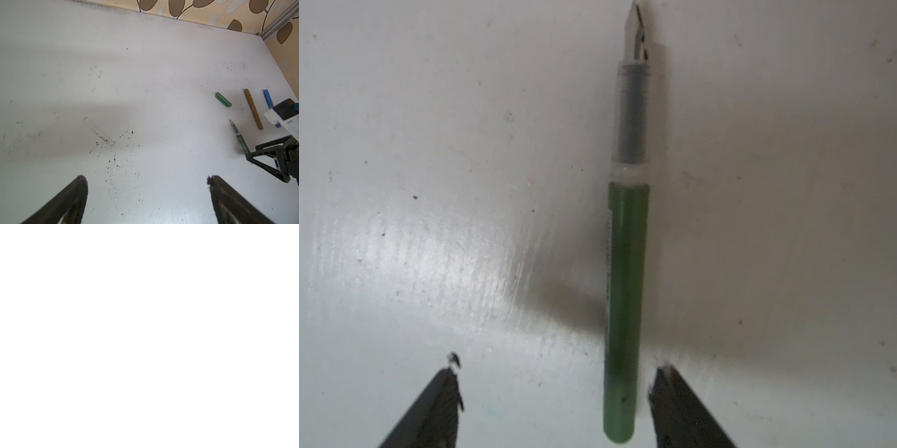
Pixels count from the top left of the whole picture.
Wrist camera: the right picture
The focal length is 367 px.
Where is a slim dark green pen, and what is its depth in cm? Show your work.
Pixel: (628, 293)
Edge pixels: (613, 442), (639, 4)
Size in the image = sqrt((639 - 613)^2 + (442 - 4)^2) = 439 px
True size: about 13.0 cm
Distance from the camera = focal length * true size / size in the image = 367 * 13.0 / 439 = 10.9 cm
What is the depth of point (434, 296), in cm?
12.6
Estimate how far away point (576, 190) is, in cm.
11.5
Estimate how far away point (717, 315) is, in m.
0.117
